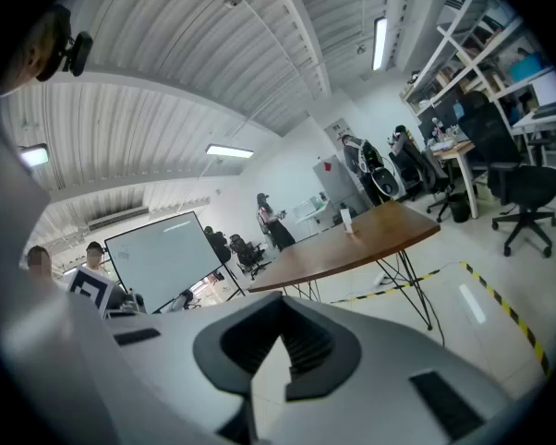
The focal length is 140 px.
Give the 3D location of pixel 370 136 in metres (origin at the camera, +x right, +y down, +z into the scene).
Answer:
(1.916, -1.781, 2.266)

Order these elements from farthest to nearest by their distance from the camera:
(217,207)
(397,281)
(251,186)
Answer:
(217,207) → (251,186) → (397,281)

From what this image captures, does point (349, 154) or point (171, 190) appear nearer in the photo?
point (349, 154)

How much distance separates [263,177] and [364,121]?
2.807 meters

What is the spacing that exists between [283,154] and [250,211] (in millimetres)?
1918

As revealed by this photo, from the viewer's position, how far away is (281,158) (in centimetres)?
339.6

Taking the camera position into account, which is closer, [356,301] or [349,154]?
[356,301]

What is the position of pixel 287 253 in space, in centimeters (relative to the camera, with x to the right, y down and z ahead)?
(8.0, 25.8, 114.3)

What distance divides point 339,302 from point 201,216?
227.49 inches

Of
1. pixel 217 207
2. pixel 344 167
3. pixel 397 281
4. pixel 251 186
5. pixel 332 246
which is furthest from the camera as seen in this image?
pixel 217 207

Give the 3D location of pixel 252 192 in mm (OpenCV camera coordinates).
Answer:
(-751, -884, 4017)

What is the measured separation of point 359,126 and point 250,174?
119.45 inches

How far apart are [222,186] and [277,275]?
14.718 feet

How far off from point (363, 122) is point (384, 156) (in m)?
0.845

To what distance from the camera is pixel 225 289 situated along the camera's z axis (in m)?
3.646

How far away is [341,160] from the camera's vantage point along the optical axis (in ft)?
8.662

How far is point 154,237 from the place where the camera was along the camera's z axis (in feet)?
2.548

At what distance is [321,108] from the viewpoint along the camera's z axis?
2496 mm

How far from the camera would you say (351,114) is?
2275 mm

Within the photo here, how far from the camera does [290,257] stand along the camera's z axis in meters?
1.008

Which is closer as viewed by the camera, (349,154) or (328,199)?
(349,154)

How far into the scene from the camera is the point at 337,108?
235.5cm

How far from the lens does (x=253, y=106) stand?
2022mm
